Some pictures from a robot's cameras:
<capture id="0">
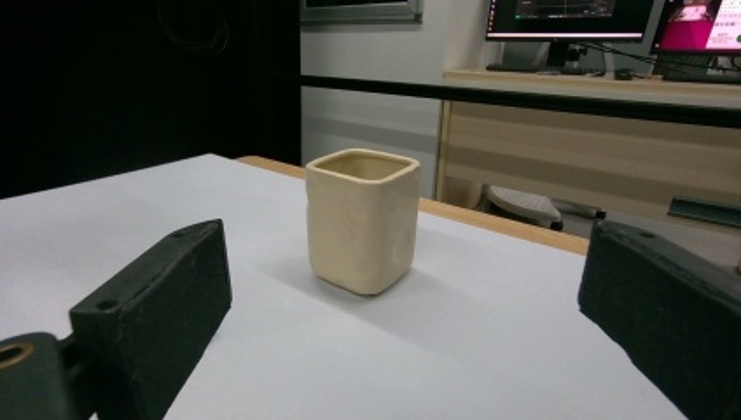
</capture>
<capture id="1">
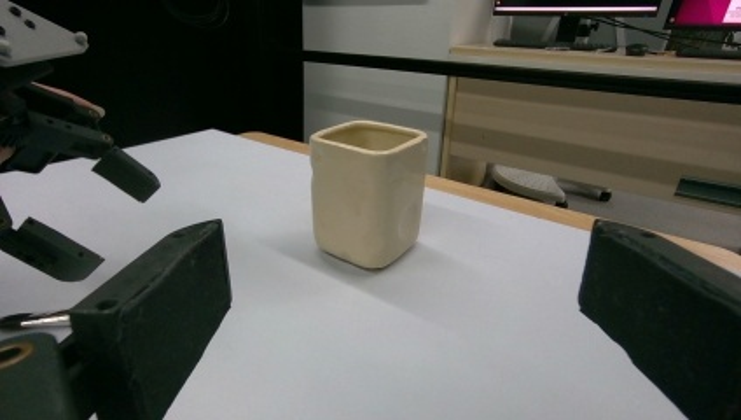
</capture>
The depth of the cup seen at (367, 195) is 28.6 centimeters.
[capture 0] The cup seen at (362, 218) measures 9.5 centimeters across.
